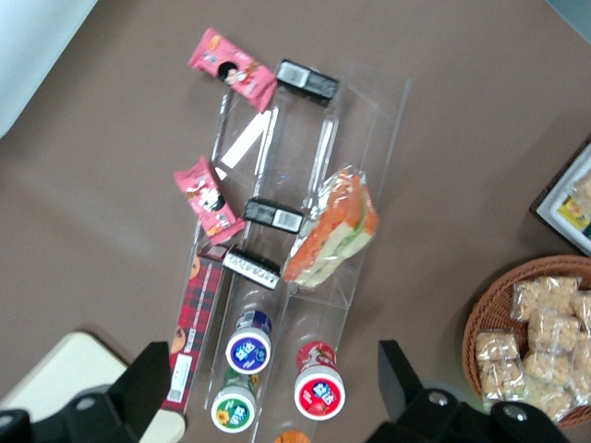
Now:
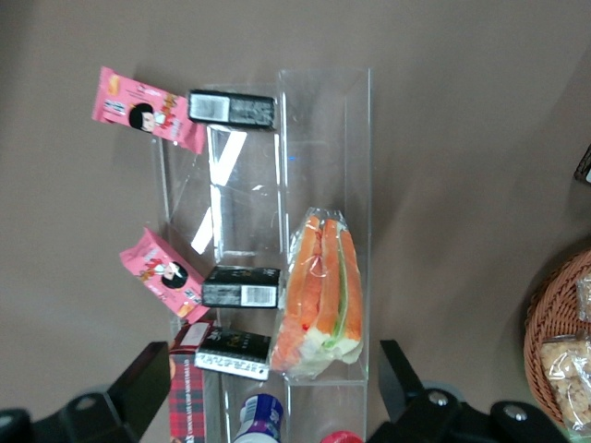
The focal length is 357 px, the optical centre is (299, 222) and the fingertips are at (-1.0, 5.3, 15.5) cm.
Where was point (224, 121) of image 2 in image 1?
[300, 87]
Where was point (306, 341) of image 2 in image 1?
[330, 238]
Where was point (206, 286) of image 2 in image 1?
[250, 203]
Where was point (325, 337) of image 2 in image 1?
[348, 231]
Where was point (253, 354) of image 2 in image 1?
[268, 267]
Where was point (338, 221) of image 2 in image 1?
[361, 178]
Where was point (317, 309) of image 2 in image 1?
[345, 214]
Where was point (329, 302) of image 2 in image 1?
[354, 212]
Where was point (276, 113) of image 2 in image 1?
[338, 92]
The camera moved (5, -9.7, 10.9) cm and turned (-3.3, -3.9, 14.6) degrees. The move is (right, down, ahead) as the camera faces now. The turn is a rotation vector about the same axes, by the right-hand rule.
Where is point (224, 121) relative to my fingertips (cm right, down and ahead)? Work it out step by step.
In image 1: (300, 87)
Lens distortion: small
With the camera's turn undone = (300, 87) rotated by (3.3, 3.9, -14.6) degrees = (287, 64)
Disparity in x = 287 - 224 = 63 px
Pixels from centre = 287 - 299 = -12 px
Depth = (focal length · move right - pixels from centre · move ahead) / disparity = (357 · 5 - (-12) · 10.9) / 63 = (1785 - (-130.8)) / 63 = 1915.8 / 63 = 30.4 cm
Right of the camera = (x - centre x) · depth / focal length = (224 - 299) · 30.4 / 357 = -6.4 cm
Down from the camera = (y - centre y) · depth / focal length = (121 - 222) · 30.4 / 357 = -8.6 cm
From the fingertips = (right, down, depth) - fingertips = (-6.4, -8.6, 30.4) - (-1.0, 5.3, 15.5) = (-5.4, -13.9, 14.9) cm
Between the fingers? no
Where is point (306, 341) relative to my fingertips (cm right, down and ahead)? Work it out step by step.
In image 1: (330, 238)
Lens distortion: small
With the camera's turn undone = (330, 238) rotated by (3.3, 3.9, -14.6) degrees = (355, 206)
Disparity in y = 206 - 341 = -135 px
Pixels from centre = 206 - 222 = -16 px
Depth = (focal length · move down - pixels from centre · move ahead) / disparity = (357 · (-9.7) - (-16) · 10.9) / (-135) = (-3462.9 - (-174.4)) / (-135) = -3288.5 / (-135) = 24.4 cm
Right of the camera = (x - centre x) · depth / focal length = (306 - 299) · 24.4 / 357 = 0.5 cm
Down from the camera = (y - centre y) · depth / focal length = (341 - 222) · 24.4 / 357 = 8.1 cm
From the fingertips = (right, down, depth) - fingertips = (0.5, 8.1, 24.4) - (-1.0, 5.3, 15.5) = (1.5, 2.8, 8.9) cm
Between the fingers? no
